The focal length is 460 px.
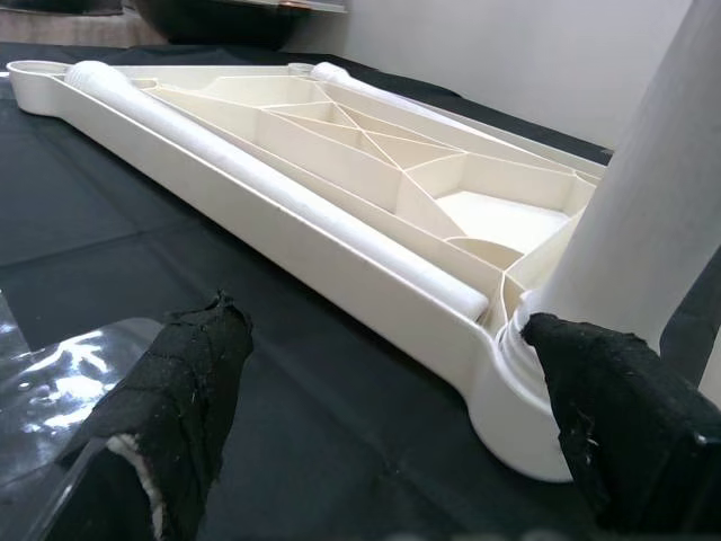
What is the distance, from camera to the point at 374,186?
284mm

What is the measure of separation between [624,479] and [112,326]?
0.190m

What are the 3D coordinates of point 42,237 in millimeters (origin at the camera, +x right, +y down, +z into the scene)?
(-167, -16, 233)

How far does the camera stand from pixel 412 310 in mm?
184

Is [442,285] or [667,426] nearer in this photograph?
[667,426]

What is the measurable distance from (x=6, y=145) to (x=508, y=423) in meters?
0.355

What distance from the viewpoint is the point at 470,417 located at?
0.179 m

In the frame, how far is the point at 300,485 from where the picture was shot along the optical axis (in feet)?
0.484

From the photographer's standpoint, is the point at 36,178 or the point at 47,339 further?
the point at 36,178

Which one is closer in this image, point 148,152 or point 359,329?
point 359,329

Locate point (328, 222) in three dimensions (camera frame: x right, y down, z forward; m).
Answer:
(-0.018, -0.021, 0.210)

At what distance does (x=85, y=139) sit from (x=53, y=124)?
38 mm

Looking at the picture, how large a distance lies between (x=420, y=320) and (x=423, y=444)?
0.152 ft

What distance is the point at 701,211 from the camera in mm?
118

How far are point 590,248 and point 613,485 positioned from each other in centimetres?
7.8

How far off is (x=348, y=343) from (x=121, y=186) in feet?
0.627

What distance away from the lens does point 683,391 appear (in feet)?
0.216

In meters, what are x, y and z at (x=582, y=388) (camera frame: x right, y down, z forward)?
(0.038, 0.021, 0.082)

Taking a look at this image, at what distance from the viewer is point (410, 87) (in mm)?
779

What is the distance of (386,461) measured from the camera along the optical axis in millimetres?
161

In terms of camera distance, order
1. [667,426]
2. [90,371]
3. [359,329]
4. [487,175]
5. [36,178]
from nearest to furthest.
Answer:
[667,426]
[90,371]
[359,329]
[36,178]
[487,175]

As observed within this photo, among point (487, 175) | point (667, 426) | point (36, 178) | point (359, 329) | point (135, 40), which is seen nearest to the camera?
point (667, 426)

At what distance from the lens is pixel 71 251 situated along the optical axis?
8.98 inches
